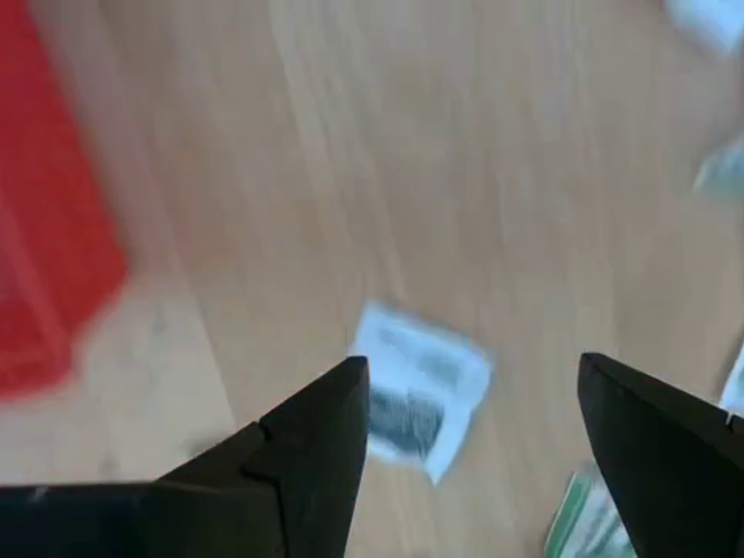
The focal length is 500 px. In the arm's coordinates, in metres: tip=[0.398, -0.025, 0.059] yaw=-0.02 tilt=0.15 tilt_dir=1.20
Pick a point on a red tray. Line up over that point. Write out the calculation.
Red tray: at (10, 202)
Where the gripper would land: (445, 301)
Gap right in the picture ≈ -0.098 m
Gap up in the picture ≈ 0.037 m
Picture right, in the arm's axes = (cos(yaw), sin(yaw)) = (cos(-0.02), sin(-0.02)) = (1.000, -0.020)
Picture up, in the arm's axes = (-sin(yaw), cos(yaw)) = (0.020, 1.000)
Move = gap right × picture right + gap up × picture up = -0.098 × (1.000, -0.020) + 0.037 × (0.020, 1.000) = (-0.097, 0.039) m
Target = tip + move = (0.398, -0.025) + (-0.097, 0.039) = (0.301, 0.014) m
Length of the move = √((-0.097)² + 0.039²) = 0.105 m
Lined up before the move (within 0.02 m)? 0.105 ≥ 0.02, so no
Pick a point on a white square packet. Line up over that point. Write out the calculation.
White square packet: at (419, 385)
Where the gripper would land: (445, 301)
Gap right in the picture ≈ -0.009 m
Gap up in the picture ≈ -0.030 m
Picture right, in the arm's axes = (cos(yaw), sin(yaw)) = (cos(-0.02), sin(-0.02)) = (1.000, -0.020)
Picture up, in the arm's axes = (-sin(yaw), cos(yaw)) = (0.020, 1.000)
Move = gap right × picture right + gap up × picture up = -0.009 × (1.000, -0.020) + (-0.030) × (0.020, 1.000) = (-0.010, -0.030) m
Target = tip + move = (0.398, -0.025) + (-0.010, -0.030) = (0.388, -0.055) m
Length of the move = √((-0.010)² + (-0.030)²) = 0.032 m
Lined up before the move (within 0.02 m)? 0.032 ≥ 0.02, so no
